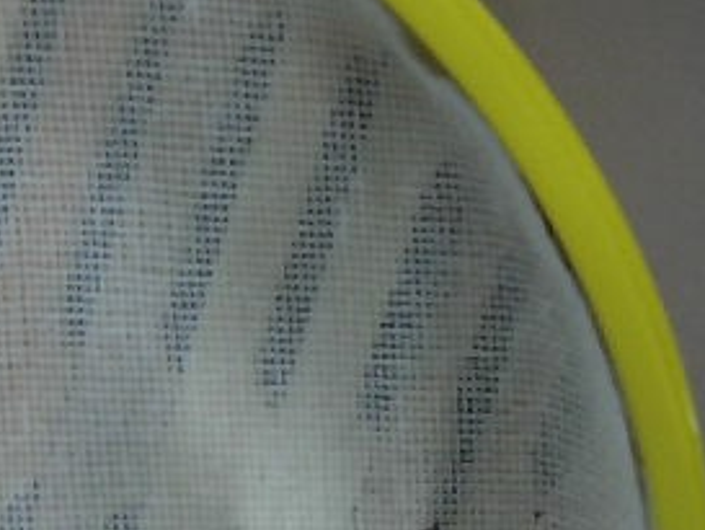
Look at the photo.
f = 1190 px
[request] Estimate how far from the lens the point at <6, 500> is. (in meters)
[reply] 0.170 m.
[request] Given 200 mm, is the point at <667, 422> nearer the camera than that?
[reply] Yes.
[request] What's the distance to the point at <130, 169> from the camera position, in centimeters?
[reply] 16.0 cm.
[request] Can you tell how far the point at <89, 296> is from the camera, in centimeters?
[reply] 16.4 cm.
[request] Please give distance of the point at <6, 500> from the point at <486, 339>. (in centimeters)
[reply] 6.9 cm.
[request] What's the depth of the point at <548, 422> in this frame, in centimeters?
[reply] 15.9 cm.
